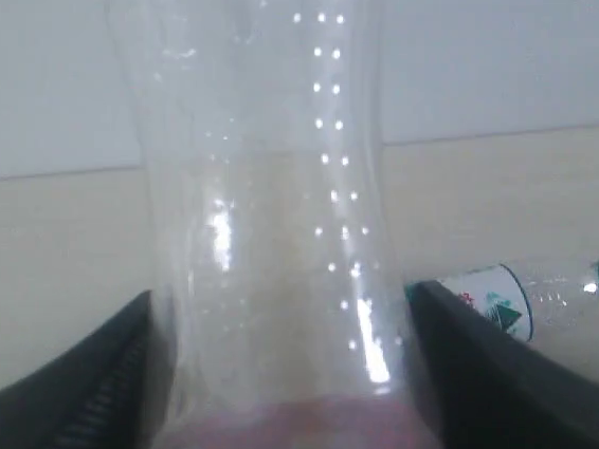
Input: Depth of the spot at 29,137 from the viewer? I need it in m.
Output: 0.478 metres
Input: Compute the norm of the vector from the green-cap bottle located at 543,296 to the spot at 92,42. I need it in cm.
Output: 41.5 centimetres
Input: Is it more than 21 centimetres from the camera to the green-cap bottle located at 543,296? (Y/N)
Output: Y
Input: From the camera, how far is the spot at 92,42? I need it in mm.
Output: 371 millimetres
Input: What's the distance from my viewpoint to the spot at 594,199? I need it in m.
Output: 0.500 metres
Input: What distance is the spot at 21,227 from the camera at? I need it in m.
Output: 0.506 metres
